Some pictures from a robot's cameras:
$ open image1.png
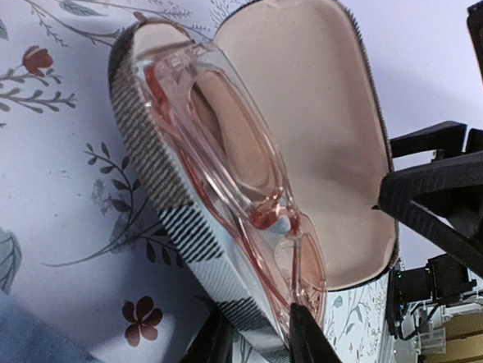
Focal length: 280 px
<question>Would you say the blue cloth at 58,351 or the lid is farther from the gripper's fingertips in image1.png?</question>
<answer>the lid</answer>
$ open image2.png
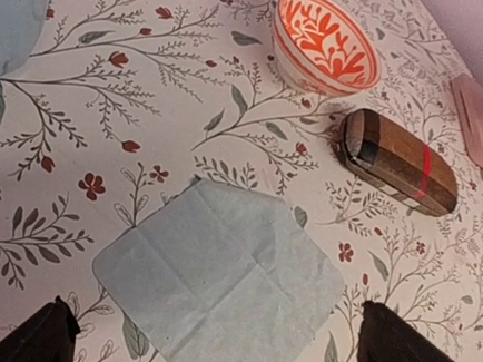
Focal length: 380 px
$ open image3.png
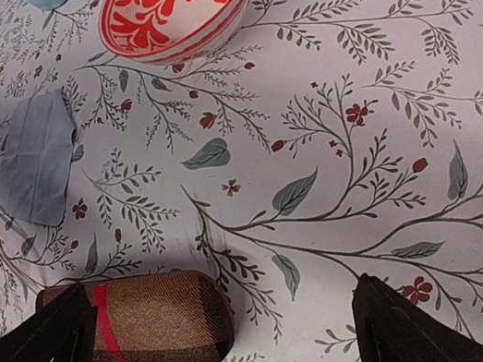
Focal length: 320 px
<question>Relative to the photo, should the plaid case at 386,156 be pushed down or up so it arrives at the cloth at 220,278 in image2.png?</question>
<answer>down</answer>
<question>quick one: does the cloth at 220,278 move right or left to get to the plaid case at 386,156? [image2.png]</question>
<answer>right</answer>
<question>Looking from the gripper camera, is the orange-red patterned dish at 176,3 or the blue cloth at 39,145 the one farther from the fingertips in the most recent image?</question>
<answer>the blue cloth</answer>
